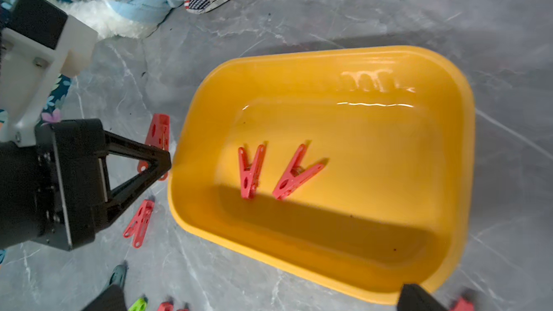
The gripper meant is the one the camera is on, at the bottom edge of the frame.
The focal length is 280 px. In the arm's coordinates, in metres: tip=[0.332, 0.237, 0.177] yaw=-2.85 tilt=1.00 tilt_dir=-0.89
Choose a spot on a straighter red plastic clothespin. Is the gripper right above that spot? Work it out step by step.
Straighter red plastic clothespin: at (249, 172)
Where the gripper would land: (339, 290)
Offset right in the picture ≈ -0.093 m
Offset up in the picture ≈ 0.102 m
Picture right, in the arm's axes = (cos(yaw), sin(yaw)) = (cos(-2.85), sin(-2.85)) = (-0.958, -0.287)
Picture up, in the arm's axes = (-sin(yaw), cos(yaw)) = (0.287, -0.958)
Move = offset right × picture right + offset up × picture up = -0.093 × (-0.958, -0.287) + 0.102 × (0.287, -0.958) = (0.118, -0.071) m
Target = tip + move = (0.332, 0.237) + (0.118, -0.071) = (0.450, 0.166) m
Length of the move = √(0.118² + (-0.071)²) = 0.138 m
Lined up (within 0.02 m)? 0.138 ≥ 0.02, so no
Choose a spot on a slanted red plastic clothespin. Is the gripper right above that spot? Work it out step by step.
Slanted red plastic clothespin: at (158, 133)
Where the gripper would land: (339, 290)
Offset right in the picture ≈ -0.143 m
Offset up in the picture ≈ 0.120 m
Picture right, in the arm's axes = (cos(yaw), sin(yaw)) = (cos(-2.85), sin(-2.85)) = (-0.958, -0.287)
Picture up, in the arm's axes = (-sin(yaw), cos(yaw)) = (0.287, -0.958)
Move = offset right × picture right + offset up × picture up = -0.143 × (-0.958, -0.287) + 0.120 × (0.287, -0.958) = (0.171, -0.074) m
Target = tip + move = (0.332, 0.237) + (0.171, -0.074) = (0.503, 0.163) m
Length of the move = √(0.171² + (-0.074)²) = 0.186 m
Lined up (within 0.02 m)? 0.186 ≥ 0.02, so no
